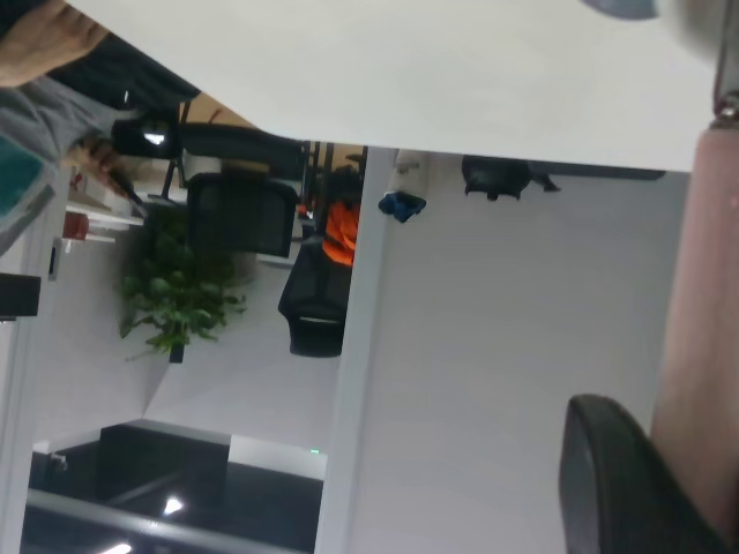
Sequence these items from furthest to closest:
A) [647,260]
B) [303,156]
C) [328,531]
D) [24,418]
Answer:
[303,156], [24,418], [328,531], [647,260]

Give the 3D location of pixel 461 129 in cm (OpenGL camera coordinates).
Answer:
(6.4, 11.9, -54.0)

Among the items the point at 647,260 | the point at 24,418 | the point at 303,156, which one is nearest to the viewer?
the point at 647,260

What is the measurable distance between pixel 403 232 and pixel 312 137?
2.973ft

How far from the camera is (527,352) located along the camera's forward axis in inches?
57.23

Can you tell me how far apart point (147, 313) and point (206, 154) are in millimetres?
3512

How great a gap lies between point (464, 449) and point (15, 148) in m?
1.038

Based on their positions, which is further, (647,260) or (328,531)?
(328,531)

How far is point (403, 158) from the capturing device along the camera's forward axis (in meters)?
1.450

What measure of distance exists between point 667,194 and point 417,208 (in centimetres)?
48.5

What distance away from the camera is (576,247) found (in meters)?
1.423

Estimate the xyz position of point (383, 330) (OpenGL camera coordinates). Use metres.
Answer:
(0.015, -0.100, -1.549)

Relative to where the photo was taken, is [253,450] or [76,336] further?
[253,450]

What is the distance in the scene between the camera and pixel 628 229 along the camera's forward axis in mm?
1393

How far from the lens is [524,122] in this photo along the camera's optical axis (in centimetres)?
49.7

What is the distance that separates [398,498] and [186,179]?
2289 millimetres

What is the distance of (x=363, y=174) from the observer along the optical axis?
341.6 cm

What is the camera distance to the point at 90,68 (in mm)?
1230

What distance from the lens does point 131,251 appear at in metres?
5.777

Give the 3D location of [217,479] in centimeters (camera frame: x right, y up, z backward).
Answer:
(-138.8, -169.7, -619.5)

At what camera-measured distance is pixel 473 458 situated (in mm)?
1486

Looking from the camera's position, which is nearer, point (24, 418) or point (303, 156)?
point (24, 418)

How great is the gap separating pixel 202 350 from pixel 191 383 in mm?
322
